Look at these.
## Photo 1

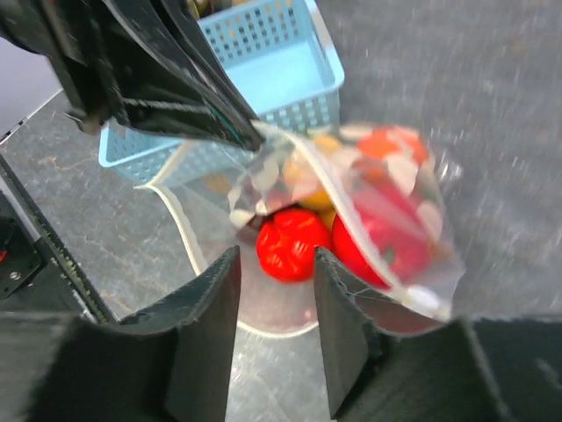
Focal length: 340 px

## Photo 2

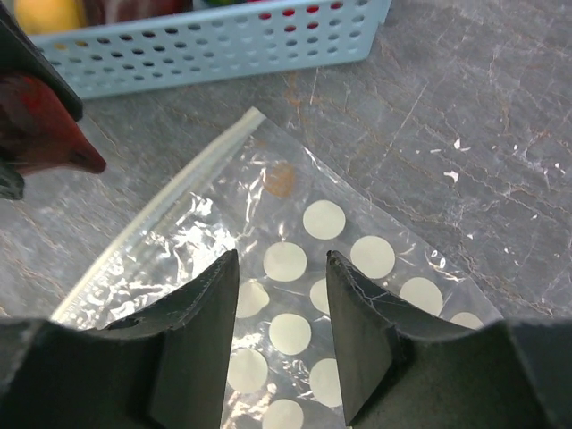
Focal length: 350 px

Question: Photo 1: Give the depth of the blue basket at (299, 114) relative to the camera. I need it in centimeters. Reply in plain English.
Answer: 40.6 cm.

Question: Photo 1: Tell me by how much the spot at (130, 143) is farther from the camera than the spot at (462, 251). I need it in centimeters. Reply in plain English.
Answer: Close to 11.3 cm.

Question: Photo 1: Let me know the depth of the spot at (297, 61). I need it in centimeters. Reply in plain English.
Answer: The camera is 50.4 cm from the spot at (297, 61).

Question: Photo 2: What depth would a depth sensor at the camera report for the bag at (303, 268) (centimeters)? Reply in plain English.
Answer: Roughly 23.6 cm from the viewpoint.

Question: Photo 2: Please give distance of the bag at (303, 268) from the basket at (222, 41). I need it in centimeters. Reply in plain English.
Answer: About 16.2 cm.

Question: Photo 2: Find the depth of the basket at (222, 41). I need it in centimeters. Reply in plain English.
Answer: About 23.2 cm from the camera.

